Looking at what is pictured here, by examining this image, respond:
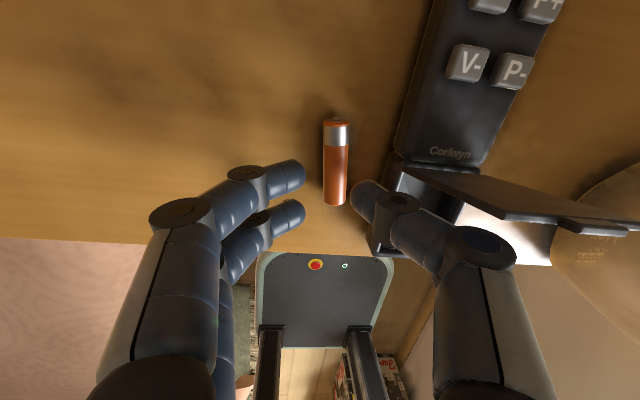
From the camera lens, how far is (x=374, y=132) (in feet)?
0.463

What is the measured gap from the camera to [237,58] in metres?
0.118

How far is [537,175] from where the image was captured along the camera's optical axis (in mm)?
165

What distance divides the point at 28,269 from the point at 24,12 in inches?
14.70

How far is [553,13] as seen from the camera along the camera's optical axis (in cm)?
9.7

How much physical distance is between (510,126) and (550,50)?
4.0 centimetres

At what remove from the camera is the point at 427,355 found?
1294mm

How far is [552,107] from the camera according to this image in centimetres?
14.3

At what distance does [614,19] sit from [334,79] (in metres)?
0.145

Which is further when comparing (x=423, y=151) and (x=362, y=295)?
(x=362, y=295)

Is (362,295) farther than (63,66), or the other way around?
(362,295)

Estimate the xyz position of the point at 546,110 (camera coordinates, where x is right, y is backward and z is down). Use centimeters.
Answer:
(13.4, -14.4, -5.3)

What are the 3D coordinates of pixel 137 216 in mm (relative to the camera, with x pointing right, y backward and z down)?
(-115, -154, 10)

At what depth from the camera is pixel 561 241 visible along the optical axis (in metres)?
0.171

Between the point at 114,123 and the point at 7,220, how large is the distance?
3.93 inches

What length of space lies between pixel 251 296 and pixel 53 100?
1.232 m

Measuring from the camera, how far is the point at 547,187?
170 millimetres

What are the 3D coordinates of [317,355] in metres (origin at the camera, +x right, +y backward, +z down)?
(-0.015, -1.507, 0.963)

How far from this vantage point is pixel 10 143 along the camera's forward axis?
5.02 inches

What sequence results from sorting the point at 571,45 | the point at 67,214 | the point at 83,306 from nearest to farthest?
the point at 571,45
the point at 67,214
the point at 83,306

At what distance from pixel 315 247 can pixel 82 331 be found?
1.506ft

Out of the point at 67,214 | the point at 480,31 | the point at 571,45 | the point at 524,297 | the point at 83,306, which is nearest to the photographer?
the point at 480,31

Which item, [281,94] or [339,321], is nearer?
[281,94]
